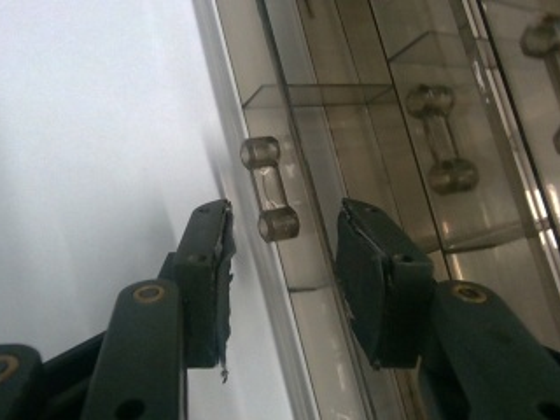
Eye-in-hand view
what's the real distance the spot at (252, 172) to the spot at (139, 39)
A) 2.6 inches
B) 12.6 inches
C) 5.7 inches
A

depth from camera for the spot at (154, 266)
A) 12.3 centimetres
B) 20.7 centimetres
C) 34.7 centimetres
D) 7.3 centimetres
A

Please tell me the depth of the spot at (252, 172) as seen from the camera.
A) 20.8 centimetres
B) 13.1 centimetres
B

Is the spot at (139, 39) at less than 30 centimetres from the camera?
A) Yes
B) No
A

